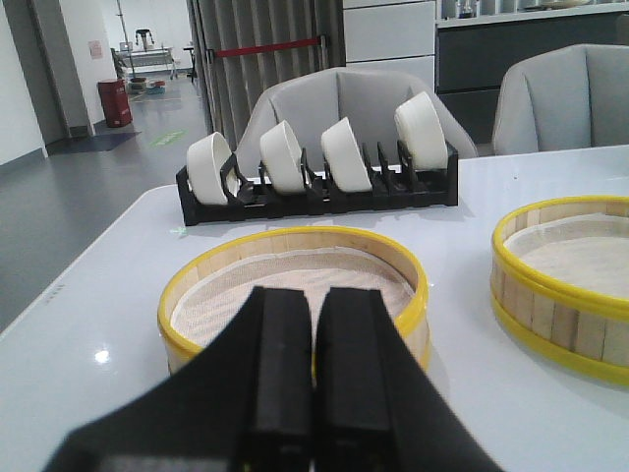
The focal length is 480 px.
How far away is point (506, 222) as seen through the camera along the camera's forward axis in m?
0.476

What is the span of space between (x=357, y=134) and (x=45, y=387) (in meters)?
0.779

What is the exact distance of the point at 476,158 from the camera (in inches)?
35.52

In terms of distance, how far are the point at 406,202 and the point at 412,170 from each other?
0.057 metres

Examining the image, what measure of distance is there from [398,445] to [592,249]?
19.13 inches

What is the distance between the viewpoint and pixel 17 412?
15.14 inches

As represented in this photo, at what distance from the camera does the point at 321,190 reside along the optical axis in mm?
735

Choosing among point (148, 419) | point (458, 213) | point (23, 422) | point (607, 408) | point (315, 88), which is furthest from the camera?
point (315, 88)

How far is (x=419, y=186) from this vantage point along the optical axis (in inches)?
27.80

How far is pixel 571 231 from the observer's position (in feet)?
1.662

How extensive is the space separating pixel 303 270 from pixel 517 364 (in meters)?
0.215

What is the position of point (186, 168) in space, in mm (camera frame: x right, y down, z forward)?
(-191, -67, 713)

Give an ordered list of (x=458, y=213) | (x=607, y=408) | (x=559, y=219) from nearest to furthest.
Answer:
(x=607, y=408), (x=559, y=219), (x=458, y=213)

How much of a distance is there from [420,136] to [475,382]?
1.290 ft

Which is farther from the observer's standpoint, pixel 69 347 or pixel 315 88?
pixel 315 88

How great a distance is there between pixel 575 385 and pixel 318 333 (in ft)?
1.081

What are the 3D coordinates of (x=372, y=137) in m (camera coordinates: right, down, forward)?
(0.124, -0.165, 1.033)

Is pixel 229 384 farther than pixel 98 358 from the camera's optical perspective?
No

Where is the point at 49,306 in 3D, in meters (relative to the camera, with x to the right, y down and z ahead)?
(-0.293, 0.102, 0.536)

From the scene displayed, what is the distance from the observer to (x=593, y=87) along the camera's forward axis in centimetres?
104.8

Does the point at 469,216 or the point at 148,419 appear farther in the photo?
the point at 469,216

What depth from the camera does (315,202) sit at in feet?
2.312

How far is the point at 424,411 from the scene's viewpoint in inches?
3.01
